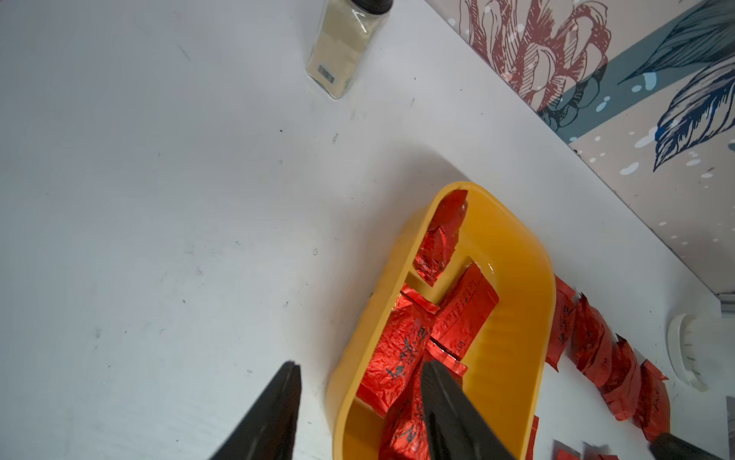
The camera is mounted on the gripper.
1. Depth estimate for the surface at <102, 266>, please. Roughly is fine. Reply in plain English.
I'd estimate 18 centimeters.
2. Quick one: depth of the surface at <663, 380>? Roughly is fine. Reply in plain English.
It's about 39 centimeters away.
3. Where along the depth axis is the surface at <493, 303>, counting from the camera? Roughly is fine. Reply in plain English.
It's about 29 centimeters away.
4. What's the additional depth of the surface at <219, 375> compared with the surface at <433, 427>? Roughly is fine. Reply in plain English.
About 11 centimeters.
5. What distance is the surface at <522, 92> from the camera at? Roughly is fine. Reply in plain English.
I'd say 43 centimeters.
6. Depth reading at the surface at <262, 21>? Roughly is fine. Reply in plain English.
25 centimeters.
